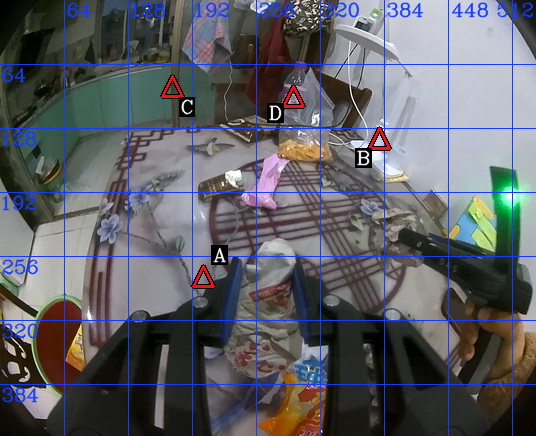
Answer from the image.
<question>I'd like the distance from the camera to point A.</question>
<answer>around 0.285 metres</answer>
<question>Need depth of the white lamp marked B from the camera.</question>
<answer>around 0.625 metres</answer>
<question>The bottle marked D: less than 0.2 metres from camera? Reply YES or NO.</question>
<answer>NO</answer>
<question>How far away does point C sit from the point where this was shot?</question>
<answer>around 0.824 metres</answer>
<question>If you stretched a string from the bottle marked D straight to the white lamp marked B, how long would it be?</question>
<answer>around 0.370 metres</answer>
